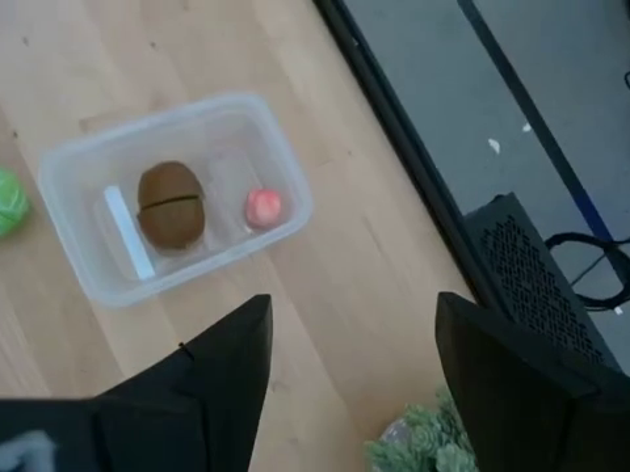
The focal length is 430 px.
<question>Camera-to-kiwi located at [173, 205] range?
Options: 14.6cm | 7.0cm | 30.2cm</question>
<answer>30.2cm</answer>
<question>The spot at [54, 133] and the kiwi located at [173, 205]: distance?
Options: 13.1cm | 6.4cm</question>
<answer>13.1cm</answer>
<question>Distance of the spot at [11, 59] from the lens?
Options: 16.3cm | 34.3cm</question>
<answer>34.3cm</answer>
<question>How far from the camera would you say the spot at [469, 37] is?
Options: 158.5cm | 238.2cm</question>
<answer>158.5cm</answer>
